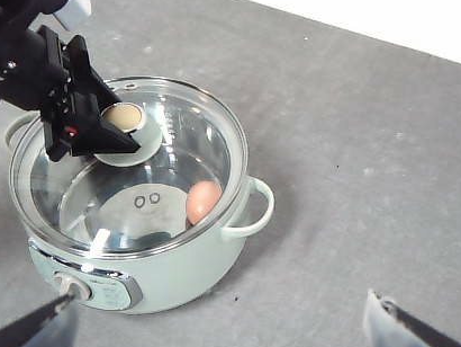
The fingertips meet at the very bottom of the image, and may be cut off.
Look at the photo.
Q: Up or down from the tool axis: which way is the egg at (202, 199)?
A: down
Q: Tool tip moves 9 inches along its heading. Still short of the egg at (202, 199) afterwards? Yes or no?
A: yes
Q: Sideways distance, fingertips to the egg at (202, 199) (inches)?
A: left by 1.2 inches
